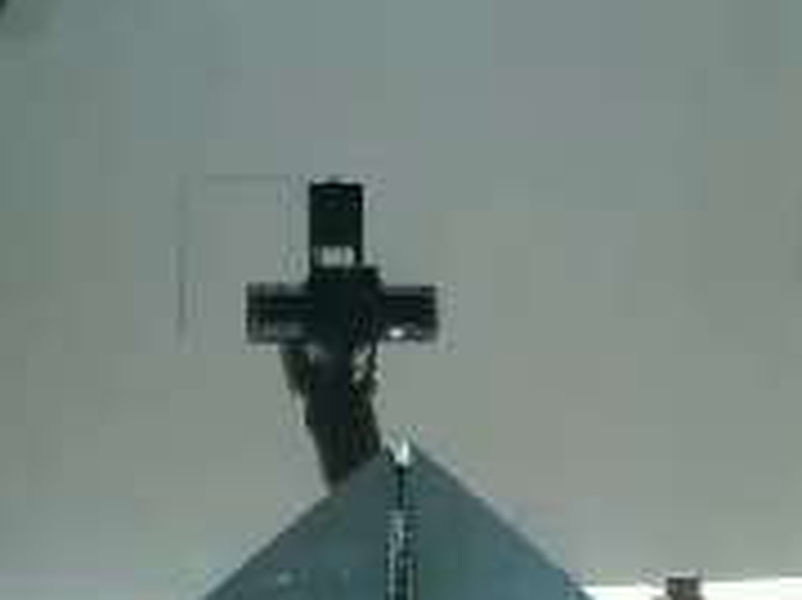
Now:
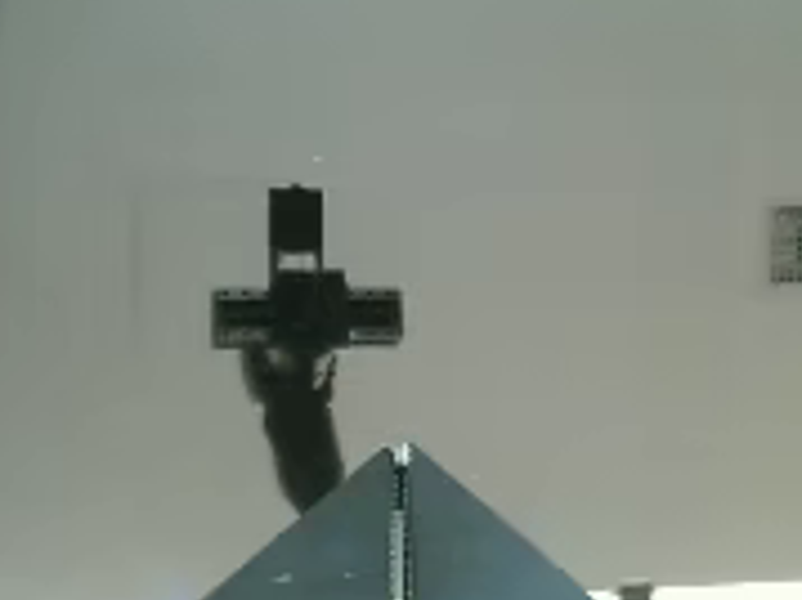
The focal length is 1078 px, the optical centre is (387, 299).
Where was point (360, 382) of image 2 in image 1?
[398, 377]
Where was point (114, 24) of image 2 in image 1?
[154, 21]
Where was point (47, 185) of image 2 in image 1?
[89, 182]
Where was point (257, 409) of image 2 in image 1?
[298, 404]
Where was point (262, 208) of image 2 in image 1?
[301, 203]
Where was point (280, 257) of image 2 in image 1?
[319, 252]
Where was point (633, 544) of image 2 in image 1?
[676, 539]
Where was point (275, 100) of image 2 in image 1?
[314, 95]
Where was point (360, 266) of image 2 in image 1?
[398, 261]
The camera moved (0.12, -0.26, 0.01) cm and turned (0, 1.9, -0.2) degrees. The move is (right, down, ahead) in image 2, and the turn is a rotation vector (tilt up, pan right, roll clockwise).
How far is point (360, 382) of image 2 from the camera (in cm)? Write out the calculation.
Same point in image 1: (398, 377)
Lens distortion: small
With the camera's turn undone = (398, 377) rotated by (0, -1.9, 0.2) degrees = (362, 377)
Shift in y = 377 - 382 = -5 px, too small to triangulate
Depth by eye ≈ 44.6 cm
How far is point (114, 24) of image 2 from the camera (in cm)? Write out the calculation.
Same point in image 1: (154, 21)
Lens distortion: small
With the camera's turn undone = (154, 21) rotated by (0, -1.9, 0.2) degrees = (117, 18)
Shift in y = 18 - 24 = -6 px, too small to triangulate
Depth by eye ≈ 43.0 cm
